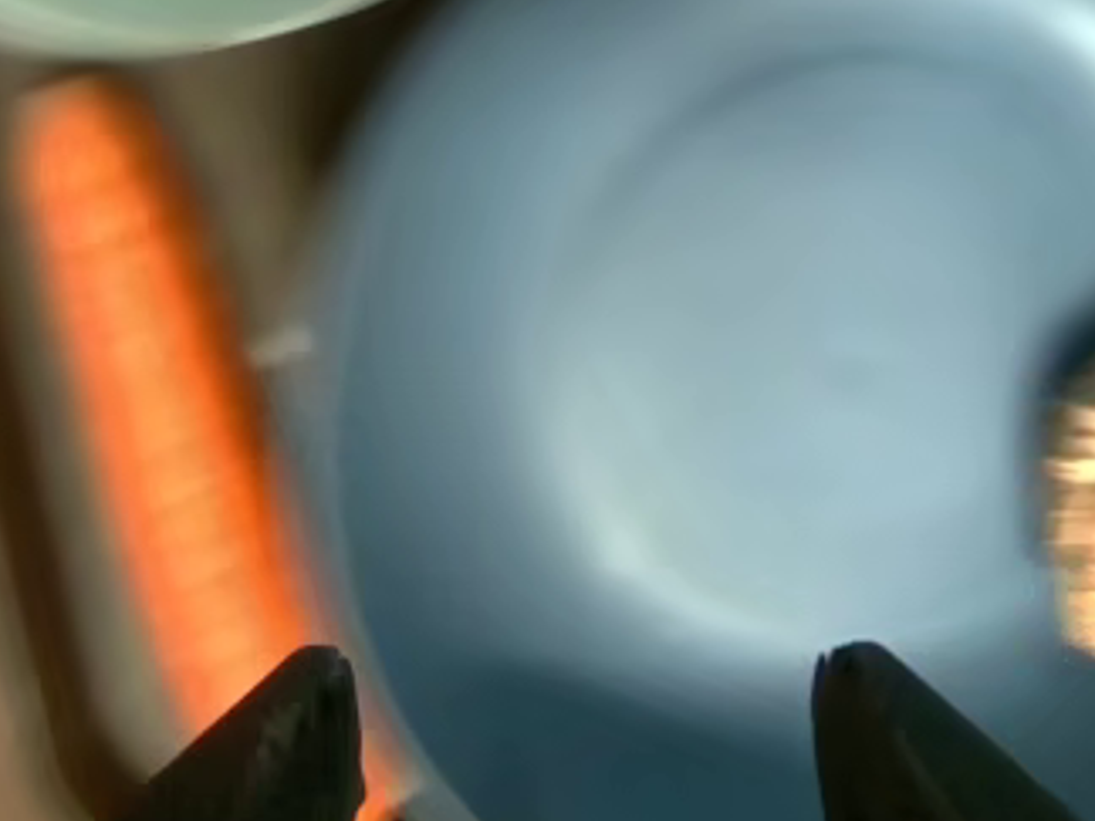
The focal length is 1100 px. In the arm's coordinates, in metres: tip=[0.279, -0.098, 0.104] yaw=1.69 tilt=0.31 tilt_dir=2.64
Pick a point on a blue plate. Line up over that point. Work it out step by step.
Blue plate: at (968, 45)
Spot straight below the gripper: (475, 376)
Gap right in the picture ≈ 0.091 m
Gap up in the picture ≈ 0.060 m
Picture right, in the arm's axes = (cos(yaw), sin(yaw)) = (cos(1.69), sin(1.69)) = (-0.119, 0.993)
Picture up, in the arm's axes = (-sin(yaw), cos(yaw)) = (-0.993, -0.119)
Move = gap right × picture right + gap up × picture up = 0.091 × (-0.119, 0.993) + 0.060 × (-0.993, -0.119) = (-0.070, 0.083) m
New position = tip + move = (0.279, -0.098) + (-0.070, 0.083) = (0.209, -0.015) m
Length of the move = √((-0.070)² + 0.083²) = 0.109 m
Lined up already (within 0.02 m)? 0.109 ≥ 0.02, so no
